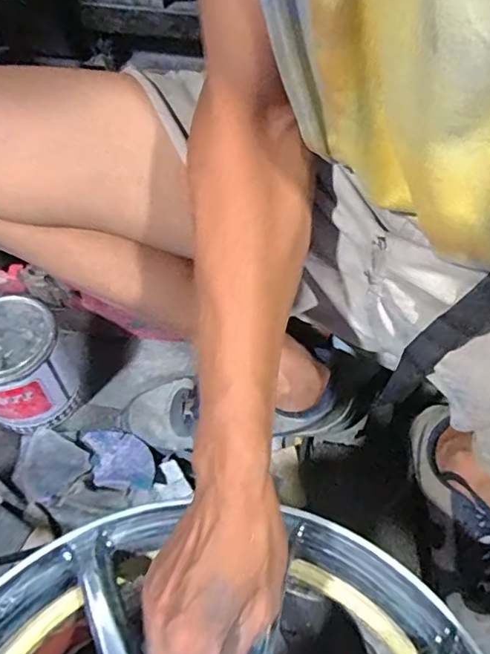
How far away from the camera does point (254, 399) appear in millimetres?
315

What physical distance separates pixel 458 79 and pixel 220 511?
0.257 m

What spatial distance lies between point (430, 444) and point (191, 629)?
327mm

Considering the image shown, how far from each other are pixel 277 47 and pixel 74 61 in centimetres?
37.3

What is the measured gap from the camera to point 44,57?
516mm

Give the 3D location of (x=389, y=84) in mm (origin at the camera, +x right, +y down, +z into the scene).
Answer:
(63, -106, 220)

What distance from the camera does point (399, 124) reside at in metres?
0.224

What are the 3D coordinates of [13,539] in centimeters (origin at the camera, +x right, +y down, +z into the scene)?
(-23.0, 21.1, 55.5)

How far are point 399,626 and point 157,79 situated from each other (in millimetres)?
445

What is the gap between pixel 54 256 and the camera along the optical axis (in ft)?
1.371

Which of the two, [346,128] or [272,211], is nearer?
[346,128]

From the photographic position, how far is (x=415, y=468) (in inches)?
21.97

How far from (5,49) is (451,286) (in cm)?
51.9

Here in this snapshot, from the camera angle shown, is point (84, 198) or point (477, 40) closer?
point (477, 40)

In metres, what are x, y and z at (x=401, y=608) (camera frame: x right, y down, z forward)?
(0.111, 0.197, 0.375)

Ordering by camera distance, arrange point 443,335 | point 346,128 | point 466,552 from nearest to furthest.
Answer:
point 346,128 → point 443,335 → point 466,552

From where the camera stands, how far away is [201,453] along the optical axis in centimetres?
33.2

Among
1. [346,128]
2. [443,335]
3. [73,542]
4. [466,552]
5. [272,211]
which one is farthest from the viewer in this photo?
[466,552]

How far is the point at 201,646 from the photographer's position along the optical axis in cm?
29.9

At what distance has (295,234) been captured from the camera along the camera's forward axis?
12.98 inches

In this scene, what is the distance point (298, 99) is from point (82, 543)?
330mm

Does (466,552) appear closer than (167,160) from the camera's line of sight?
No

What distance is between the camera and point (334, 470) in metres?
0.612
